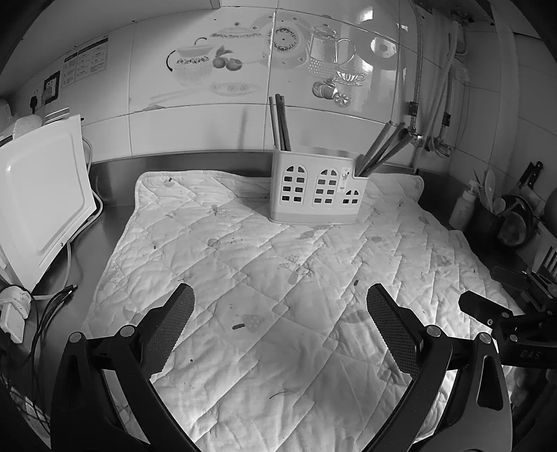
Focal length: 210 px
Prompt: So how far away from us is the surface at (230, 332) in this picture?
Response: I'd estimate 8.4 in.

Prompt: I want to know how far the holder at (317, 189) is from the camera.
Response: 15.5 in or so.

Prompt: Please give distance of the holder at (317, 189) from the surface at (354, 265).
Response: About 6.1 in apart.

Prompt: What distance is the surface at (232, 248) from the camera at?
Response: 13.5 in, roughly.

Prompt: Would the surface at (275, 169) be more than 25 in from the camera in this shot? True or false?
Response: false

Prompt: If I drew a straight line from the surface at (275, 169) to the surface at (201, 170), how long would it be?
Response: Straight line: 7.1 in.

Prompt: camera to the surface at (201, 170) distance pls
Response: That's 17.4 in.

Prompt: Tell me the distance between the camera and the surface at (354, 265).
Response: Depth: 13.0 in.

